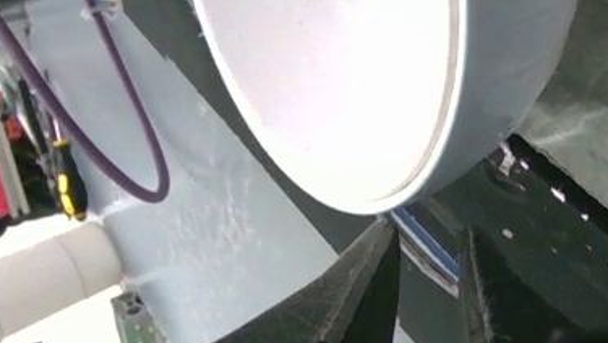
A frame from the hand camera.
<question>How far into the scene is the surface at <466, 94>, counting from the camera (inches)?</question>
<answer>4.7 inches.</answer>
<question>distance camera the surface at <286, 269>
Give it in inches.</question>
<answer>15.4 inches.</answer>
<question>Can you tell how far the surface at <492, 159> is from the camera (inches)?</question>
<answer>8.4 inches.</answer>
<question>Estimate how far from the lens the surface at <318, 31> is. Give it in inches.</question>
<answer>7.8 inches.</answer>
